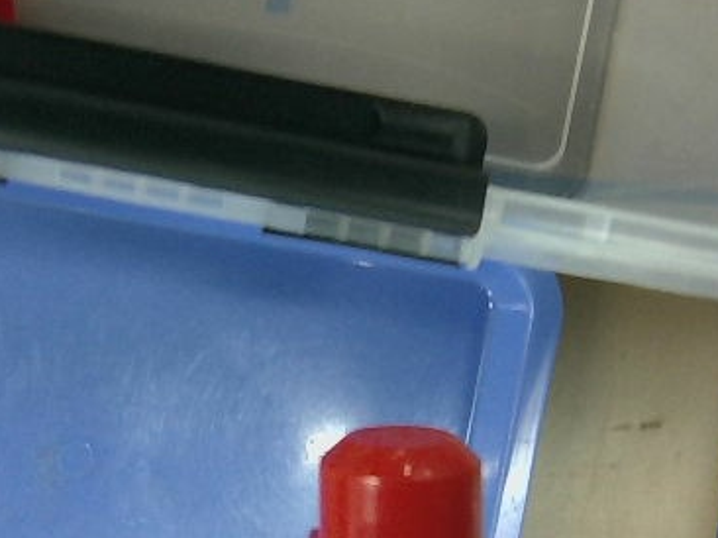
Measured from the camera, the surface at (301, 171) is 23.0 cm away.
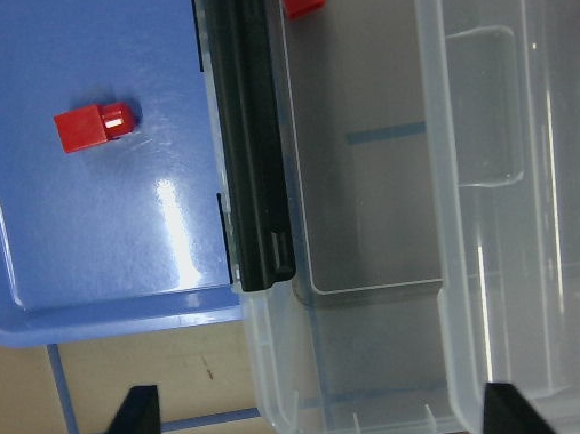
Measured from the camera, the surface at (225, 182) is 29.6 cm away.
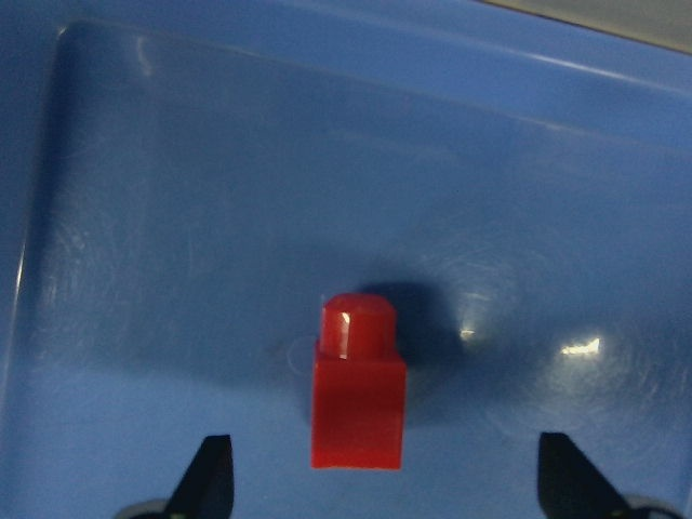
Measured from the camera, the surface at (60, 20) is 17.6 cm away.
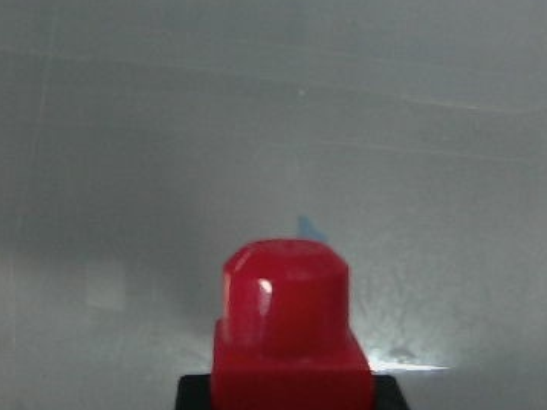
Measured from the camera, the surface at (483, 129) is 22.1 cm away.
